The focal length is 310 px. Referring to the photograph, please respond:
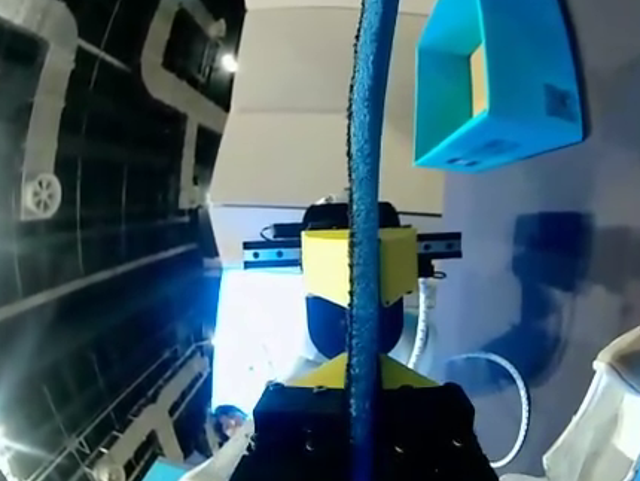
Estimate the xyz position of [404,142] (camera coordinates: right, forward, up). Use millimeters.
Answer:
(508, 1821, 611)

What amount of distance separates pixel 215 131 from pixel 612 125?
6.246m

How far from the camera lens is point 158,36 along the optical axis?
3.608 meters

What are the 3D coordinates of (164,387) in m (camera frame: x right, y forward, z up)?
(-2.857, 4.653, -2.570)

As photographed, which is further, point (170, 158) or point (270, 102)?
point (170, 158)

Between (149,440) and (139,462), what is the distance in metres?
0.502

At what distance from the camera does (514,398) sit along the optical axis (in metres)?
0.382

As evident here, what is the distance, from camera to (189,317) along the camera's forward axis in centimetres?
549.0

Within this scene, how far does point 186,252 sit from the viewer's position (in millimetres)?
5488

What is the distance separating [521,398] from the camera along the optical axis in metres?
0.362

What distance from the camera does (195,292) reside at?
18.775 ft

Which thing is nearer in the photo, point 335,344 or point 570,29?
point 335,344

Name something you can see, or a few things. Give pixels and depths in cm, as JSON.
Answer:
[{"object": "insole", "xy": [366, 97], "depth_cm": 8.0}]

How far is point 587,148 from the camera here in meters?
0.257

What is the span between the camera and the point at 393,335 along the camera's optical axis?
21.0 centimetres

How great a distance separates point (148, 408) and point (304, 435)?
229.10 inches

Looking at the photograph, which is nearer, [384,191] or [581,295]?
[581,295]

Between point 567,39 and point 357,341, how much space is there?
1.484 feet
